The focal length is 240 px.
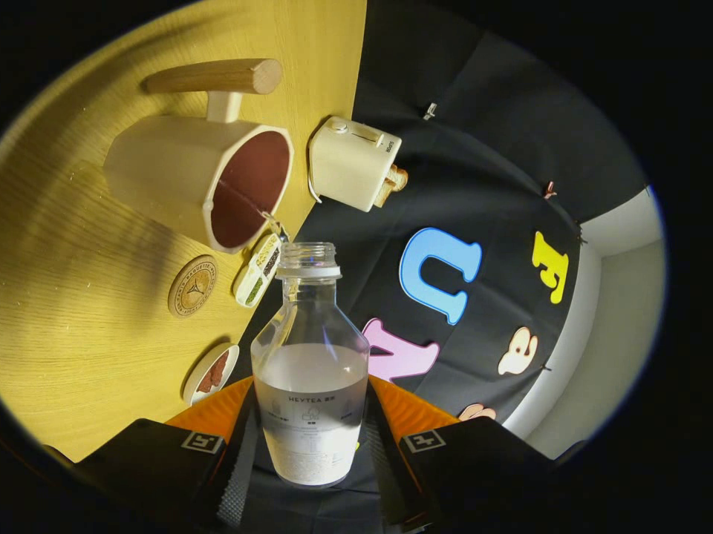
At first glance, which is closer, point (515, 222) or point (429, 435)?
point (429, 435)

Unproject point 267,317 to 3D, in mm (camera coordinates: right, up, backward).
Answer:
(-263, -173, -681)

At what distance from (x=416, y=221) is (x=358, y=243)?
0.237m

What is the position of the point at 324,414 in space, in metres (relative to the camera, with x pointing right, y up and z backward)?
(-0.011, -0.077, -0.091)

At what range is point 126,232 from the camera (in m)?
0.111

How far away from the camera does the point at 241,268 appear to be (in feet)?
1.151

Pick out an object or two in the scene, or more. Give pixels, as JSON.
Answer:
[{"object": "wooden table", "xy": [57, 311]}]

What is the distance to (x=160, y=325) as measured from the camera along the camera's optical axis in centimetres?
19.1

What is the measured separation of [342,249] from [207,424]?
713 mm

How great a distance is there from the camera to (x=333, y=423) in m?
0.093

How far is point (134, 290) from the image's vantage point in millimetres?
139

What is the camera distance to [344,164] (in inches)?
17.05

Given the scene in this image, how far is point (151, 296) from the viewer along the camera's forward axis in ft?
0.538

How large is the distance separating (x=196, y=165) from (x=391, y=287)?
73.7cm

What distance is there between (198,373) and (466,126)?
1444 millimetres

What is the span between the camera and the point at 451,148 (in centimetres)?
94.0

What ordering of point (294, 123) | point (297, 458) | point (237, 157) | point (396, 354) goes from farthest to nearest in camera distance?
point (396, 354)
point (294, 123)
point (237, 157)
point (297, 458)

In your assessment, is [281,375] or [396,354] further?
[396,354]
